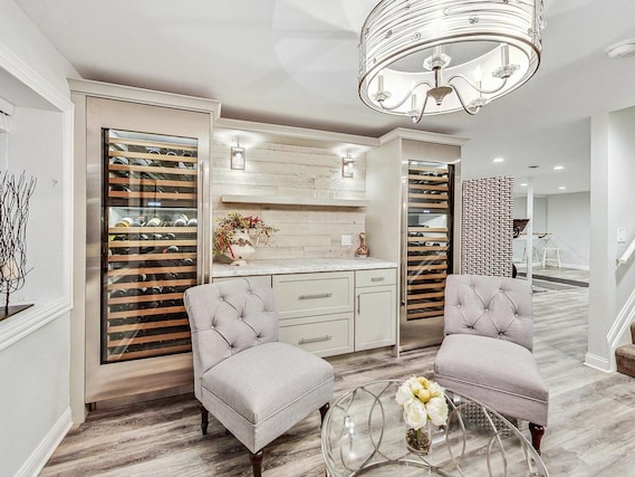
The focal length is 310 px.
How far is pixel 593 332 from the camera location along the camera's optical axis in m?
2.88

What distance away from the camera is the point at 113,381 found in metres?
2.24

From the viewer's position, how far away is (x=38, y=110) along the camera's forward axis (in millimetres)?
1943

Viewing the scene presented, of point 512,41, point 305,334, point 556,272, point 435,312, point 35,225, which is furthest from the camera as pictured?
point 556,272

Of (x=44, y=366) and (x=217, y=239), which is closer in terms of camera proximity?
(x=44, y=366)

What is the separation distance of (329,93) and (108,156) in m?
1.66

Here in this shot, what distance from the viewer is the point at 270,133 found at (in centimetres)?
294

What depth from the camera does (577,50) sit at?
179 cm

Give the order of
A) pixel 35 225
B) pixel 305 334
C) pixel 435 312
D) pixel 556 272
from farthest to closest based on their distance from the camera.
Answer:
pixel 556 272 → pixel 435 312 → pixel 305 334 → pixel 35 225

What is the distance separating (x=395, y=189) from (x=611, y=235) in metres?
1.98

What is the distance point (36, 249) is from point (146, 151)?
0.92 m

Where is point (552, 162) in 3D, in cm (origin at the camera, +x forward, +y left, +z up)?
(501, -383, 124)

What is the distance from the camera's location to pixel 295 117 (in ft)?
9.81

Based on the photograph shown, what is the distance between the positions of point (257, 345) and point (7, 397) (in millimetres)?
1212

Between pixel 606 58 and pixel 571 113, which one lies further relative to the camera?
pixel 571 113

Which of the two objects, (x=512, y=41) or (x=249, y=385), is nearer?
(x=512, y=41)

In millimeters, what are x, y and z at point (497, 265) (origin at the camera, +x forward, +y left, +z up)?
(3916, -2277, -337)

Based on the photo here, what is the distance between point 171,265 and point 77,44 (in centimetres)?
146

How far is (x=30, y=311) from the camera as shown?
1722 mm

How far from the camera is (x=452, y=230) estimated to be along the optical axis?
10.9 ft

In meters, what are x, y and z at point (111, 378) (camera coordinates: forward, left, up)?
(2.24, 1.44, -0.97)

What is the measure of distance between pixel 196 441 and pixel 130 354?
2.70 ft

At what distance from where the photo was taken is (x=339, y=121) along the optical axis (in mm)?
3061
